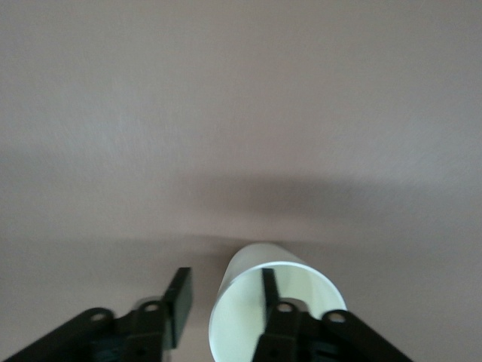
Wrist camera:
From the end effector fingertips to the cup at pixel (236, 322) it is 5.4cm.
